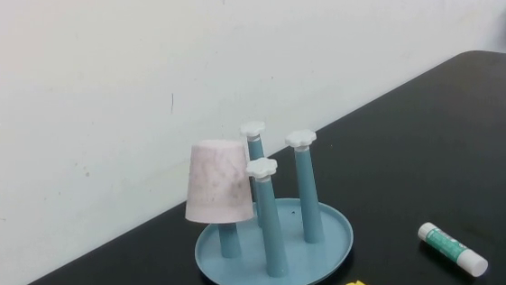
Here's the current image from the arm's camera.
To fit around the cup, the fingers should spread 0.067 m.
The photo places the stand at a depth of 0.641 m.
